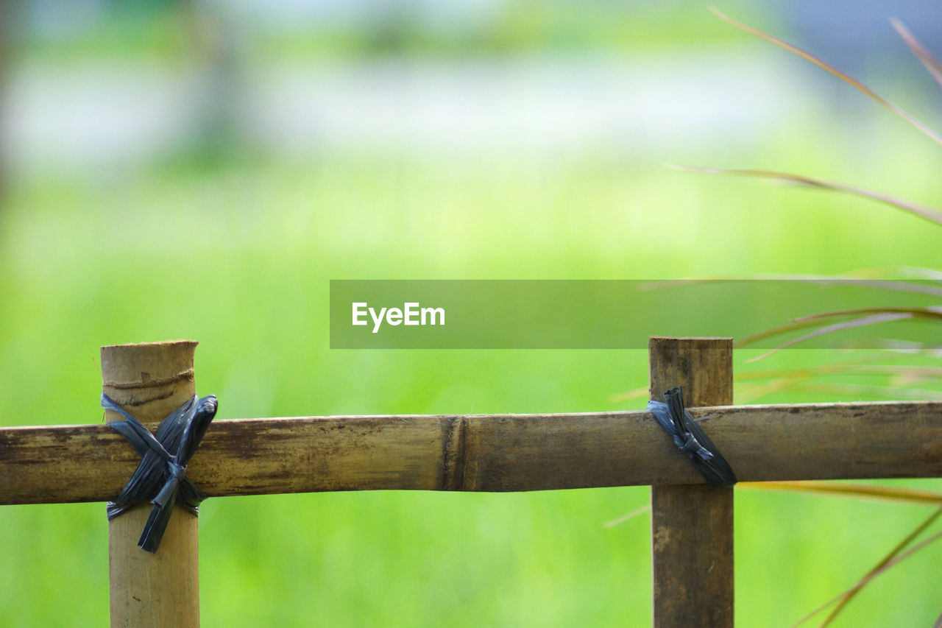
Check whether the width of the black ribbon knot @ 162,463 is under 10 cm. Return a boolean.
True
Estimate depth: the black ribbon knot @ 162,463. (Unit: centimeters)
44.7
Length of the straight line joining the vertical bamboo post @ 178,550 and the dry grass blade @ 820,330, in centimeters?
38.8
What's the grasp width for the vertical bamboo post @ 178,550, in centimeters?
4.3
Checking: how far is the vertical bamboo post @ 178,550 from my camera right now, in centimeters?
46.3
